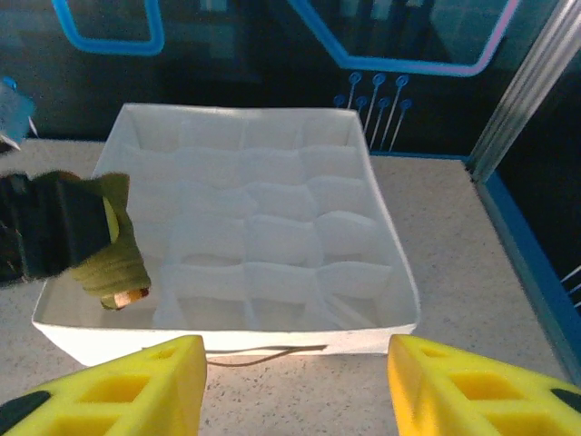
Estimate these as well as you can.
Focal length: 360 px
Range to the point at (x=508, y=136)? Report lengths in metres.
Its depth is about 0.581 metres.
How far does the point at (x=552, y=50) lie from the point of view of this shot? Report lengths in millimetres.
Roughly 481 millimetres from the viewpoint.
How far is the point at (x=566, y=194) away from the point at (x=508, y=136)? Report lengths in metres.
Somewhere around 0.142 metres.
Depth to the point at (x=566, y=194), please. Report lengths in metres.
0.486 metres or so.
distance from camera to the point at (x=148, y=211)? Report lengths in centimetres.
The depth is 39.5 centimetres.
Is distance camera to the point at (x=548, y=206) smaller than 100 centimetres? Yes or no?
Yes.
